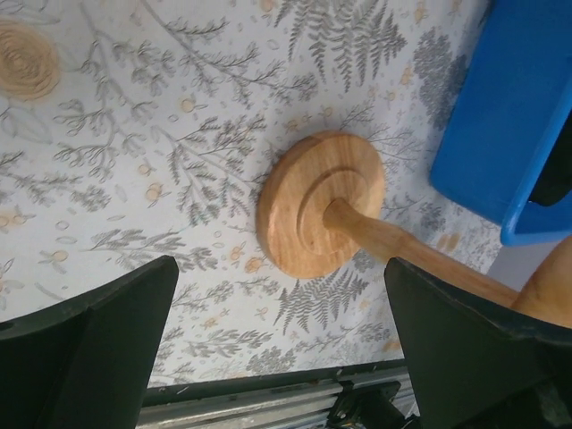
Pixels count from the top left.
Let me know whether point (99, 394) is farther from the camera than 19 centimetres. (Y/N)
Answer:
N
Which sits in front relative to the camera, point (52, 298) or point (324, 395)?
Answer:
point (52, 298)
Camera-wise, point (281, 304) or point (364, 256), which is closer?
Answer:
point (281, 304)
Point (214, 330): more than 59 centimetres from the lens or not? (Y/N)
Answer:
N
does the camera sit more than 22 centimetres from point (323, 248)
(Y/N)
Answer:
Y
